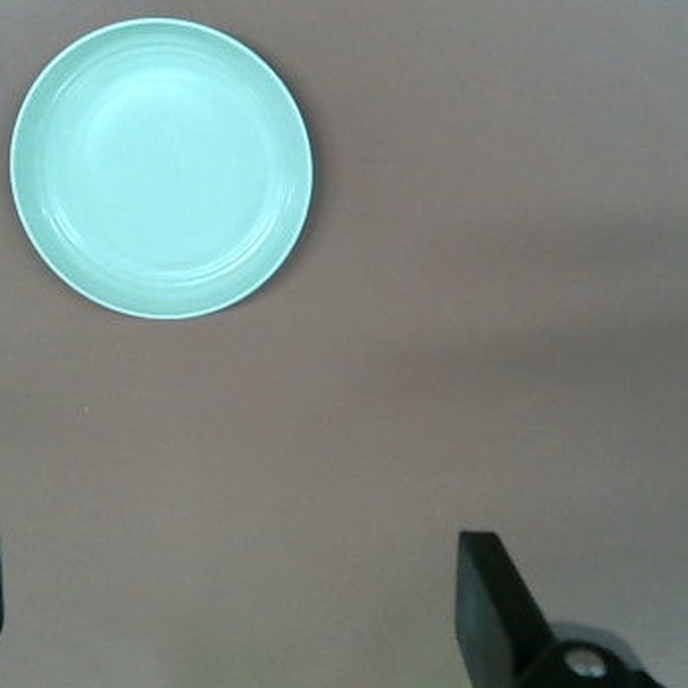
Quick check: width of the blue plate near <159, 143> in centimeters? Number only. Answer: 20
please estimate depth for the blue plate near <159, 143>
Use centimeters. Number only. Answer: 52
